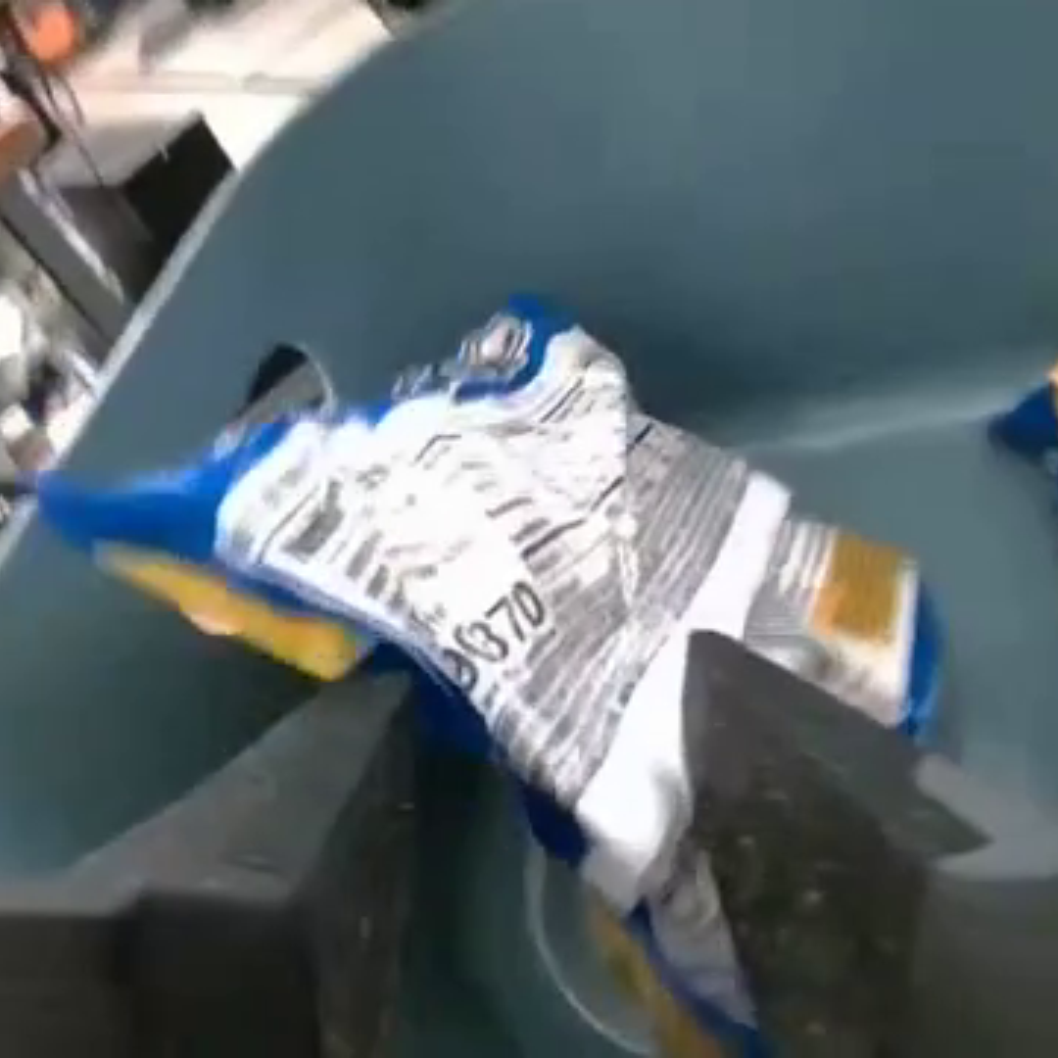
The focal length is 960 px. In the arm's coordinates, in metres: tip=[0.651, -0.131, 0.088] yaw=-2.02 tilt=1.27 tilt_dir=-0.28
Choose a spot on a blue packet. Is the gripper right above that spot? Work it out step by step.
Blue packet: pixel (504, 574)
Where the gripper would land: (551, 690)
Offset right in the picture ≈ 0.001 m
Offset up in the picture ≈ 0.008 m
Picture right, in the arm's axes = (cos(yaw), sin(yaw)) = (cos(-2.02), sin(-2.02)) = (-0.434, -0.901)
Picture up, in the arm's axes = (-sin(yaw), cos(yaw)) = (0.901, -0.434)
Move = offset right · picture right + offset up · picture up = 0.001 · (-0.434, -0.901) + 0.008 · (0.901, -0.434) = (0.007, -0.004) m
New position = tip + move = (0.651, -0.131) + (0.007, -0.004) = (0.658, -0.135) m
Distance to move = √(0.007² + (-0.004)²) = 0.008 m
Lined up (within 0.02 m)? 0.008 < 0.02, so yes
